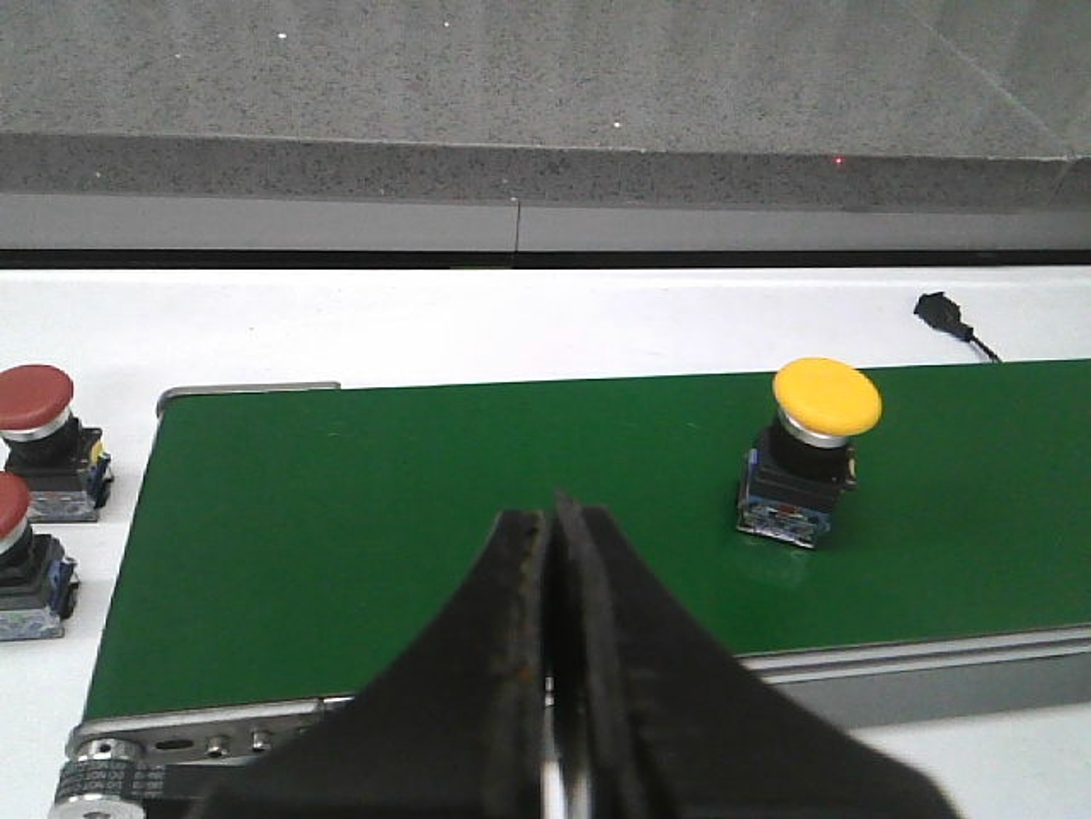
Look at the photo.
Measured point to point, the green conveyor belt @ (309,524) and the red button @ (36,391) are 139mm apart.
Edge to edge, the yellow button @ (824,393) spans 37mm.
